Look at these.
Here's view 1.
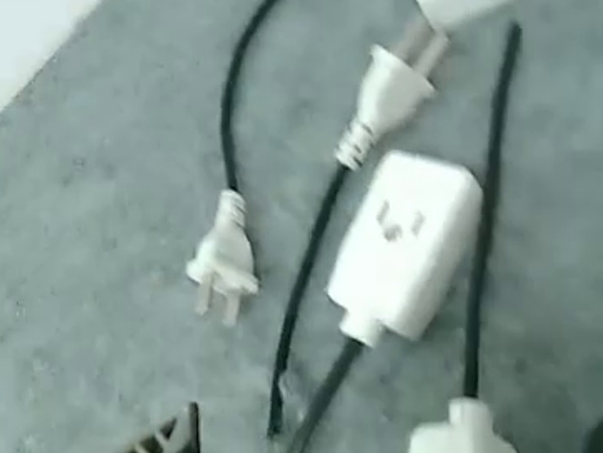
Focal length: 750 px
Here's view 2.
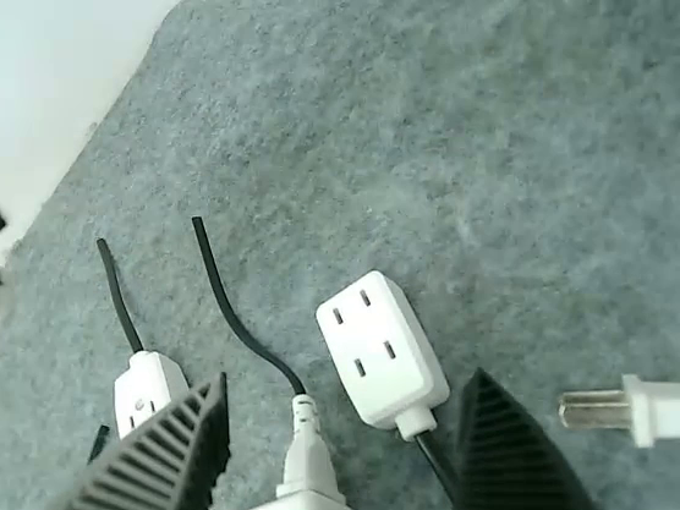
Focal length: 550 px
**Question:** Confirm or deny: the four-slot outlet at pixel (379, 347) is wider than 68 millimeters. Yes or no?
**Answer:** No.

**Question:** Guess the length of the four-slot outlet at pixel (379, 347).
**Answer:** Approximately 56 millimeters.

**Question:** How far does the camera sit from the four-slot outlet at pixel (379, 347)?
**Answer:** Approximately 182 millimeters.

